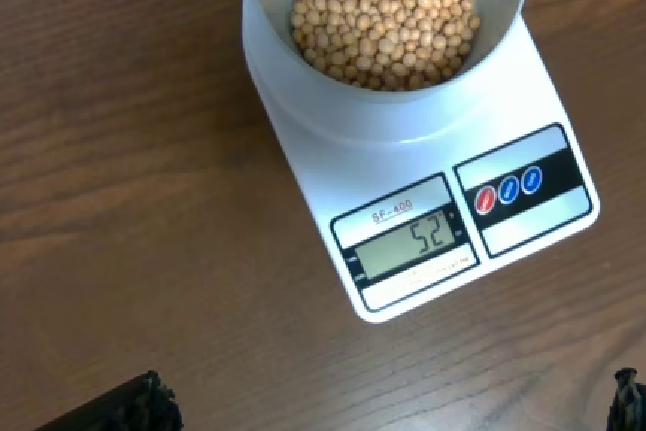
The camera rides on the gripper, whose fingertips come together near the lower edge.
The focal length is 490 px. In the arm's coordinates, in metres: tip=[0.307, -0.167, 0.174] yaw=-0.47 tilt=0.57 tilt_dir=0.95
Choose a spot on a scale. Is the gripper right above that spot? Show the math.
Scale: pixel (443, 178)
Spot straight below the gripper: (364, 331)
Offset right in the picture ≈ 0.042 m
Offset up in the picture ≈ 0.084 m
Picture right, in the arm's axes = (cos(yaw), sin(yaw)) = (cos(-0.47), sin(-0.47)) = (0.892, -0.453)
Picture up, in the arm's axes = (-sin(yaw), cos(yaw)) = (0.453, 0.892)
Move = offset right × picture right + offset up × picture up = 0.042 × (0.892, -0.453) + 0.084 × (0.453, 0.892) = (0.076, 0.056) m
Goal = tip + move = (0.307, -0.167) + (0.076, 0.056) = (0.383, -0.111) m
Length of the move = √(0.076² + 0.056²) = 0.094 m
Lined up (within 0.02 m)? 0.094 ≥ 0.02, so no
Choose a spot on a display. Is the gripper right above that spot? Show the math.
Display: pixel (419, 237)
Spot straight below the gripper: (364, 331)
Offset right in the picture ≈ 0.029 m
Offset up in the picture ≈ 0.052 m
Picture right, in the arm's axes = (cos(yaw), sin(yaw)) = (cos(-0.47), sin(-0.47)) = (0.892, -0.453)
Picture up, in the arm's axes = (-sin(yaw), cos(yaw)) = (0.453, 0.892)
Move = offset right × picture right + offset up × picture up = 0.029 × (0.892, -0.453) + 0.052 × (0.453, 0.892) = (0.049, 0.033) m
Goal = tip + move = (0.307, -0.167) + (0.049, 0.033) = (0.356, -0.134) m
Length of the move = √(0.049² + 0.033²) = 0.059 m
Lined up (within 0.02 m)? 0.059 ≥ 0.02, so no
